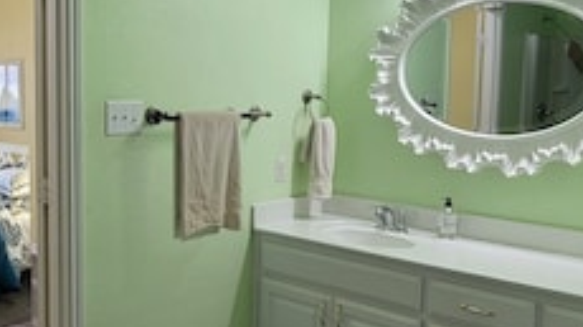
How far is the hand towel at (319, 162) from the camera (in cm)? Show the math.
Edges: (324, 116), (318, 199)
Actual size ≈ 36.9 cm
Apparent size = √((324 − 318)² + (199 − 116)²) = 83 px
Focal length ≈ 690 px
Depth = focal length × actual size ÷ apparent size = 690 × 36.9 ÷ 83 = 306.8 cm
